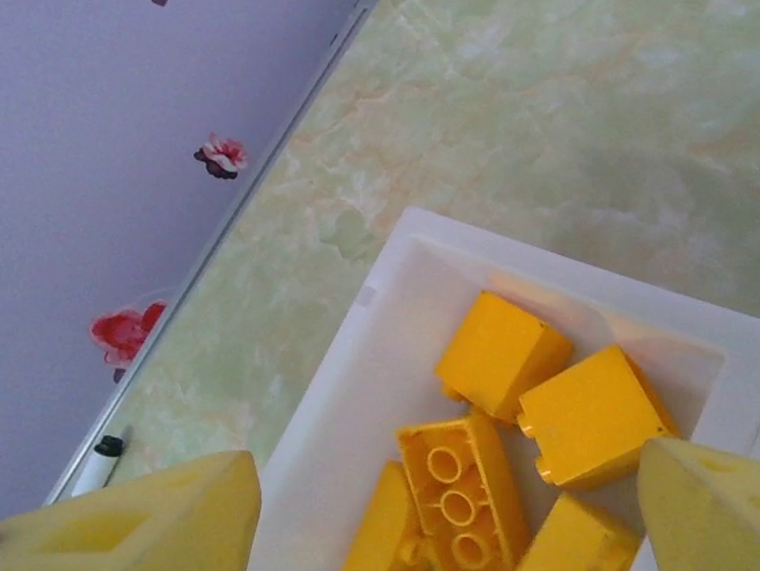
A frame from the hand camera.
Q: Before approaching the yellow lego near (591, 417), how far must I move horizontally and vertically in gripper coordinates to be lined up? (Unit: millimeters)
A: Move 47 mm right and 43 mm down.
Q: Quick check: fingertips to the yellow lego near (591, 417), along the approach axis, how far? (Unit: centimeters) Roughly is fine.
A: Something like 6 cm.
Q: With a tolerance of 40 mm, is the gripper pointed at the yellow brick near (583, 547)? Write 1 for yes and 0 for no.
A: 0
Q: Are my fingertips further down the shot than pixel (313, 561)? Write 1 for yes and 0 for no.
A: 0.
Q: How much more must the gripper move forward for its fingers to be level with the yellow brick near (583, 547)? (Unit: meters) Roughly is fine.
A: The yellow brick near (583, 547) is 0.04 m ahead.
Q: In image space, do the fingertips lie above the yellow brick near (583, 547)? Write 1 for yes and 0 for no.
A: 1.
